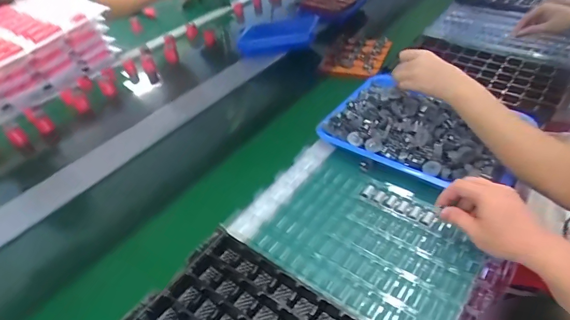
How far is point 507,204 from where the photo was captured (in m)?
0.488

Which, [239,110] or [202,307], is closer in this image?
[202,307]

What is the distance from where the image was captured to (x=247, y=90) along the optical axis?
1433mm

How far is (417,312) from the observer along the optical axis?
475mm

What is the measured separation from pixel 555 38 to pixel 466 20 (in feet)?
0.773

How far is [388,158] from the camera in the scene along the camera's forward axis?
2.145ft

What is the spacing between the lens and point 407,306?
48.4cm

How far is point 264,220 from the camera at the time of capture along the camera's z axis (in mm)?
598

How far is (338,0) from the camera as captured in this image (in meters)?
1.232

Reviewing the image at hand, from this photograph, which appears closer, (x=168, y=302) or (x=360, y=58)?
(x=168, y=302)

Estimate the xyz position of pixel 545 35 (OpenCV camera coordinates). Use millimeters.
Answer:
(616, -293, 908)

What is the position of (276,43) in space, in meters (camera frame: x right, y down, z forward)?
(-0.023, -0.339, 1.115)

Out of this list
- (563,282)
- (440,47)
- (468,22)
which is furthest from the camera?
(468,22)

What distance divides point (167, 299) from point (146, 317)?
3.1 centimetres

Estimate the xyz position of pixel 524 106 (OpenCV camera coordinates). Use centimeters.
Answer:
(47.2, -10.6, 75.9)

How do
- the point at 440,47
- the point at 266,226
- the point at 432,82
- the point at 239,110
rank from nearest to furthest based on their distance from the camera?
the point at 266,226 → the point at 432,82 → the point at 440,47 → the point at 239,110

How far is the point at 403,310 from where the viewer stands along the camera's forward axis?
47.1 cm

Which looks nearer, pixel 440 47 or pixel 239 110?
pixel 440 47

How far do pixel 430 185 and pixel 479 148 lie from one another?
10.9 centimetres

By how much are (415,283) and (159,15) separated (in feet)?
4.610

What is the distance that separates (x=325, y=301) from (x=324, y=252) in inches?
3.44

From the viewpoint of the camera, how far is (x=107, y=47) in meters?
1.112

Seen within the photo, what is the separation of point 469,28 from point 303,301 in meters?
0.911
